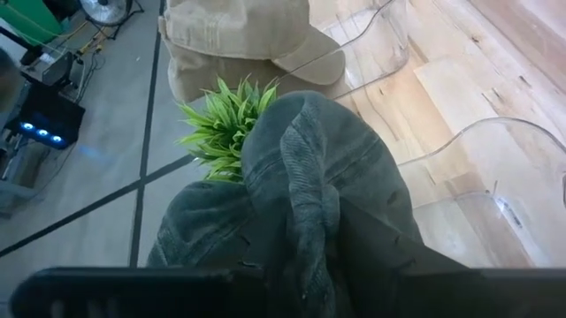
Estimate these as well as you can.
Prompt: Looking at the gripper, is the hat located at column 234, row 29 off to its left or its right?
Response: left

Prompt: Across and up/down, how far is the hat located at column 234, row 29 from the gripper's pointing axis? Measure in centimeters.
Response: 5.9 to the left, 8.1 up

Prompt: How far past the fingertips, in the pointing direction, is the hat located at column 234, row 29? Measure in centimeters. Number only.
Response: 20.2

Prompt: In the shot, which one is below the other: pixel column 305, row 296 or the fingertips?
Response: pixel column 305, row 296

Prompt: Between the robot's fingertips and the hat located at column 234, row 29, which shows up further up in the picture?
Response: the hat located at column 234, row 29

